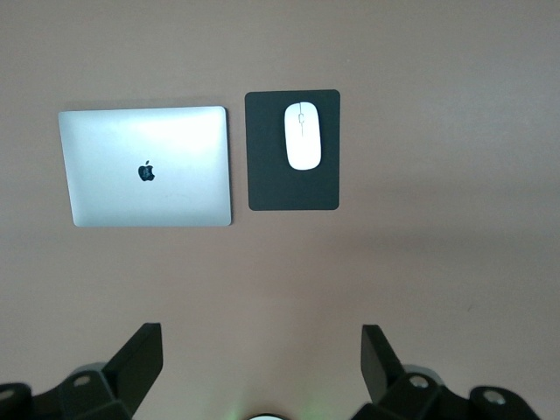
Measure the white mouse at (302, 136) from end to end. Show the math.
Physical size ~ 11.1 cm
Edges: (300, 103), (305, 169)
Apparent size = sqrt((305 - 300)**2 + (169 - 103)**2) = 66 px
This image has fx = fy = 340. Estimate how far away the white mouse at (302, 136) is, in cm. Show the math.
Depth = focal length * physical size / apparent size = 340 * 11.1 / 66 = 57.2 cm
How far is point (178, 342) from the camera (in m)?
0.689
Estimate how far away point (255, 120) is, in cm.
59.4
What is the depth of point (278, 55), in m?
0.571
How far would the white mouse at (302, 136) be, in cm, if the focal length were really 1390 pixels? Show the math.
Depth = focal length * physical size / apparent size = 1390 * 11.1 / 66 = 233.8 cm
